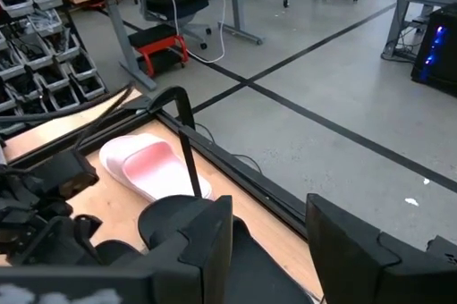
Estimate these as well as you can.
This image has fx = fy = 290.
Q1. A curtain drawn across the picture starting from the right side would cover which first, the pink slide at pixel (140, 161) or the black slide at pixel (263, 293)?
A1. The black slide.

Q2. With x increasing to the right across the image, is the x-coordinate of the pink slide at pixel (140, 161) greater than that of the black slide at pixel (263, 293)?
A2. No.

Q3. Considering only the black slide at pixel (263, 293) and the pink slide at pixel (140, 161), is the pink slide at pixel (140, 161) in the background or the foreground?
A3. The background.

